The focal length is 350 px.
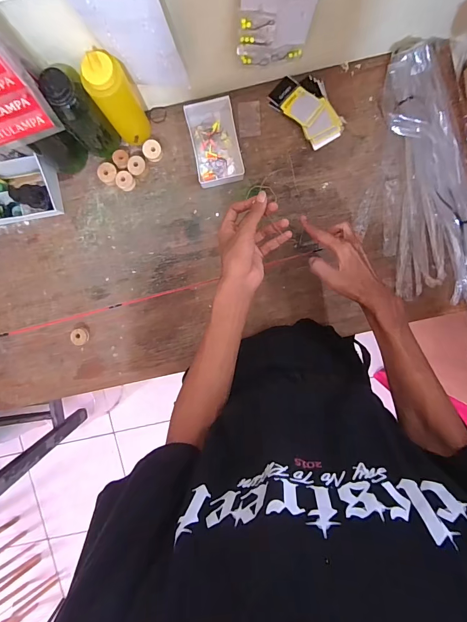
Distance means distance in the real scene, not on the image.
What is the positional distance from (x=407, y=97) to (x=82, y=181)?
1.992 ft

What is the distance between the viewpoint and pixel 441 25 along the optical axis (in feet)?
1.927

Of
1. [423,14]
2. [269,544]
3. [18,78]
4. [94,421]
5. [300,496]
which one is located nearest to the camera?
[269,544]

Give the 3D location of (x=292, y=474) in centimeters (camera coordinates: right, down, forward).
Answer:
(5.1, 14.2, 30.1)

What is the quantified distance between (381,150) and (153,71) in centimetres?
41.7

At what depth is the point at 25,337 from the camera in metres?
0.686

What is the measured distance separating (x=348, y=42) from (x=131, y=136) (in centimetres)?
40.6

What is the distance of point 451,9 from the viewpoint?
0.557 meters

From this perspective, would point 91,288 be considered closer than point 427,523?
No

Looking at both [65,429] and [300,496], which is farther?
[65,429]

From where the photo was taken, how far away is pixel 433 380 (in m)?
0.451

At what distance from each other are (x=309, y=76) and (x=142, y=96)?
306mm

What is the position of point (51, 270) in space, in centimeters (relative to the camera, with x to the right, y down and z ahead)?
(-35.1, -7.8, 67.1)

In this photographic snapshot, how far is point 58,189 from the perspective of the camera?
65.8 cm

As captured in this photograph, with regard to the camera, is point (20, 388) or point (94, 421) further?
point (94, 421)

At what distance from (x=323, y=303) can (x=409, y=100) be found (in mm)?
384

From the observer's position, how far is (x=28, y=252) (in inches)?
26.42

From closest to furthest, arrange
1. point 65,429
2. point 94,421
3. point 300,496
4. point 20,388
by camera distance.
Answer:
point 300,496 → point 20,388 → point 65,429 → point 94,421

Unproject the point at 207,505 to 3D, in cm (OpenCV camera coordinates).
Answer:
(-2.3, 17.1, 30.5)

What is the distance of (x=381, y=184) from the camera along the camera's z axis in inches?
25.73

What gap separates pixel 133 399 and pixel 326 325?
1032mm

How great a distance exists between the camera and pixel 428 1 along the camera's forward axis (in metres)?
0.533

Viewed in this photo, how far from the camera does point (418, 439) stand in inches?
17.64
